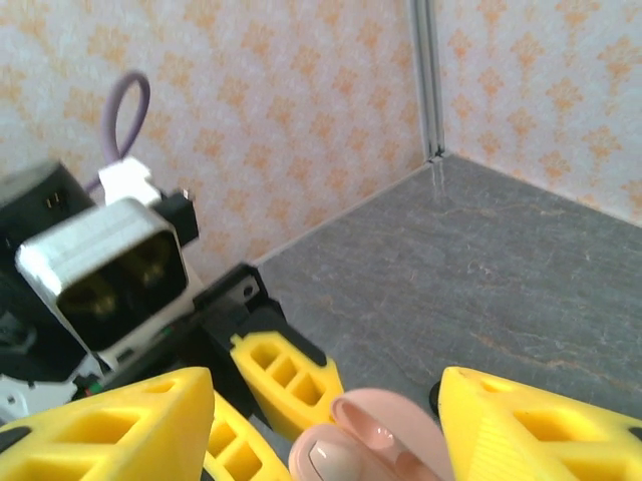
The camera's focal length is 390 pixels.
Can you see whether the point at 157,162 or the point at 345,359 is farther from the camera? The point at 157,162
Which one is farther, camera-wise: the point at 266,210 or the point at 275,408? The point at 266,210
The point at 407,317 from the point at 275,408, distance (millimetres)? 433 mm
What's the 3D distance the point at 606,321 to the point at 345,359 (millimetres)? 328 mm
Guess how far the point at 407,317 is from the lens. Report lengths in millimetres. 558 mm
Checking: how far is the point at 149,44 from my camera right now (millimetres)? 571 mm
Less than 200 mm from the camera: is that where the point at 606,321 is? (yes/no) No
